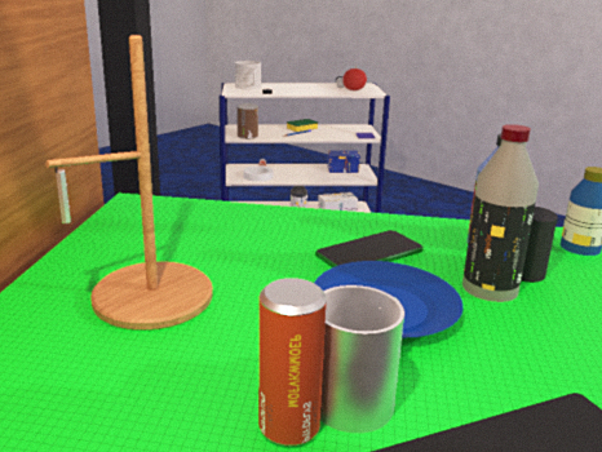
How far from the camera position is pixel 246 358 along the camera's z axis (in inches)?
24.03

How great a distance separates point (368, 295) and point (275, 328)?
0.407 ft

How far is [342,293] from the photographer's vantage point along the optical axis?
0.550 m

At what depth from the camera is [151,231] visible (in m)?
0.670

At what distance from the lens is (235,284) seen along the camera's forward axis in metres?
0.747

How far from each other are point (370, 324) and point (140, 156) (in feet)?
0.982

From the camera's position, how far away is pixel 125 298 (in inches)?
26.72

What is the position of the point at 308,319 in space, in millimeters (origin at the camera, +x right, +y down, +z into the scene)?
(5, 71, 453)

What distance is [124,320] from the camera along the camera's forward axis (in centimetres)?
64.2

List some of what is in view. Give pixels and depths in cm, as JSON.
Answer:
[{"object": "mug", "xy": [361, 358], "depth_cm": 49.1}, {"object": "phone", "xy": [370, 249], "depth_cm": 83.5}, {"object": "bottle", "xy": [588, 213], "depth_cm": 83.9}, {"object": "can", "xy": [291, 360], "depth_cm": 46.5}]

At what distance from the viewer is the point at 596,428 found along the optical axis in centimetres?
52.7

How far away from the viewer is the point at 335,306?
55.2 centimetres

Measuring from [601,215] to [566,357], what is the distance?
0.929ft

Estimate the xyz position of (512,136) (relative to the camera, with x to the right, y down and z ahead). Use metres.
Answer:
(0.234, -0.101, 0.673)

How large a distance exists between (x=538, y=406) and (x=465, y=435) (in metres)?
0.084
